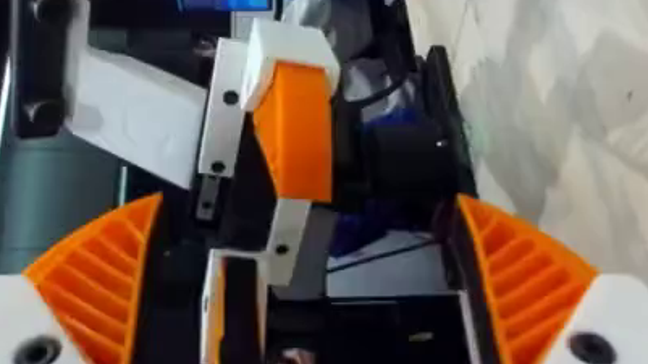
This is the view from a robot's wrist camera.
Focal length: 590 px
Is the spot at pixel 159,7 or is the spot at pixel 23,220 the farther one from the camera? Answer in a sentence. The farther one is the spot at pixel 23,220.
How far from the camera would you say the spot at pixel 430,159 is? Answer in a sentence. I'd say 45.7 cm.
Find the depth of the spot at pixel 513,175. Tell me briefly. Depth: 38.5 cm.
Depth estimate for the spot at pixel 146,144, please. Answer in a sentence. It's roughly 34.7 cm from the lens.
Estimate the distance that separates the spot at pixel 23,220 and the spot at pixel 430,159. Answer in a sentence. I'd say 384.1 cm.
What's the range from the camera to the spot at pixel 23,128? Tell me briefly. Roughly 33.6 cm from the viewpoint.
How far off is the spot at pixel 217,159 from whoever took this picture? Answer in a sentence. The spot at pixel 217,159 sits about 31.9 cm away.
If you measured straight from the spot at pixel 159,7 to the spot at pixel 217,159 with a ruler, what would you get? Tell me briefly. Looks like 219.8 cm.
